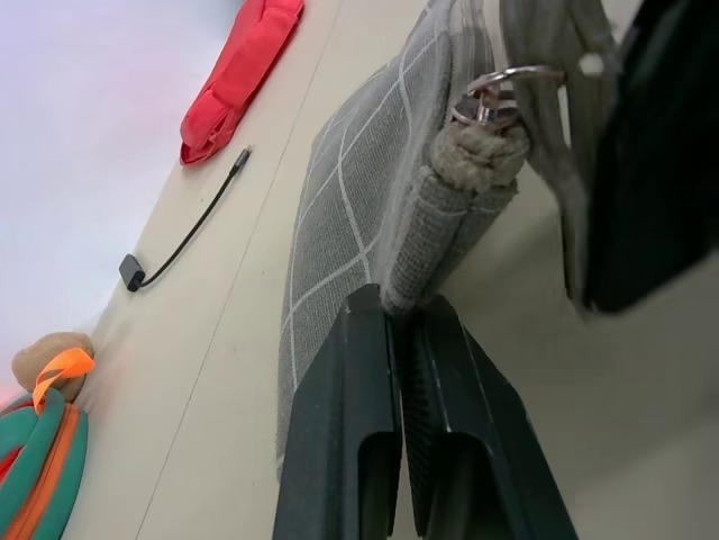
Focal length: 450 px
the surface at (x=317, y=63) z-depth ... 41.7 cm
the surface at (x=334, y=327) camera depth ... 7.2 cm
front-most of the surface at (x=342, y=189), the surface at (x=485, y=106) ... the surface at (x=485, y=106)
the surface at (x=485, y=106) to the surface at (x=334, y=327) straight line ... 4.0 cm
